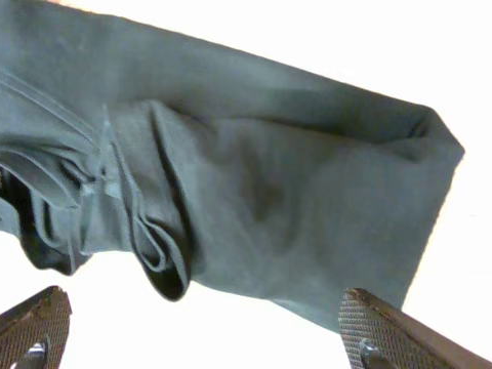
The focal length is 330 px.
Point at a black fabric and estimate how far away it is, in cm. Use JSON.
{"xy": [144, 142], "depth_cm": 17.6}
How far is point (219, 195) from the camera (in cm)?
17.7
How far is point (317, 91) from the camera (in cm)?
20.2
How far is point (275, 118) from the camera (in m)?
0.215
